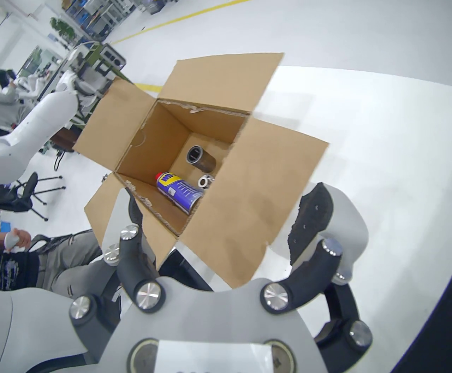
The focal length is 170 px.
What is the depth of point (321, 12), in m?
1.333
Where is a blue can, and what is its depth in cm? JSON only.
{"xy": [180, 191], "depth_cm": 41.8}
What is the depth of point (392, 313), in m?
0.223
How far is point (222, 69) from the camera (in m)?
0.340
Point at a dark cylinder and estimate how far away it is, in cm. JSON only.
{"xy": [200, 159], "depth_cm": 42.3}
